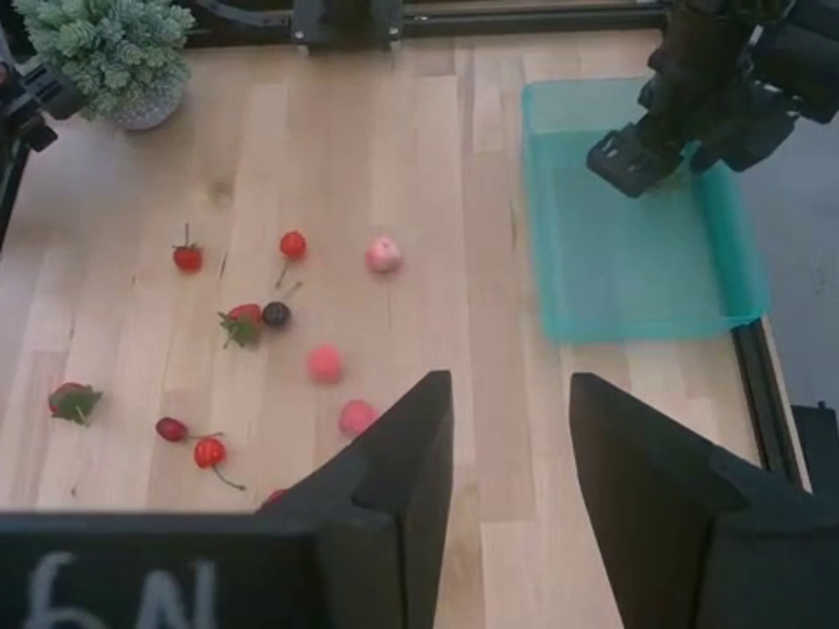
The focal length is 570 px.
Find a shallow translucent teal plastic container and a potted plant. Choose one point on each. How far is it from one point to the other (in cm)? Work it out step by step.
Shallow translucent teal plastic container: at (649, 269), depth ≈ 54.8 cm
Potted plant: at (109, 42), depth ≈ 50.6 cm
Gap in the image plane ≈ 53.9 cm
Depth gap = 54.8 - 50.6 = 4.2 cm
Total distance = √(gap in the image plane² + depth gap²) = √(53.9² + 4.2²) = 54.1 cm
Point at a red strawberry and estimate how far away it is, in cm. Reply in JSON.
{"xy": [74, 399], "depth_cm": 48.2}
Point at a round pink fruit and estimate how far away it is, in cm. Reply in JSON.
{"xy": [357, 413], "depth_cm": 49.6}
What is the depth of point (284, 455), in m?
0.489
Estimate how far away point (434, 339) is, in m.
0.526
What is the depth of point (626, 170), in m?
0.458
